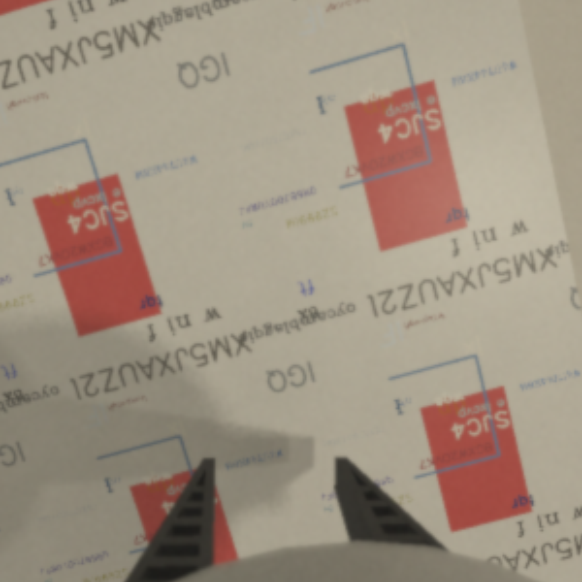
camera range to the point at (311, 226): 0.142 m
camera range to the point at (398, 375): 0.153 m
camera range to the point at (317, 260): 0.144 m
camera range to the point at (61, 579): 0.154 m
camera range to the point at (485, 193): 0.146 m
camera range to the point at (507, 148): 0.144 m
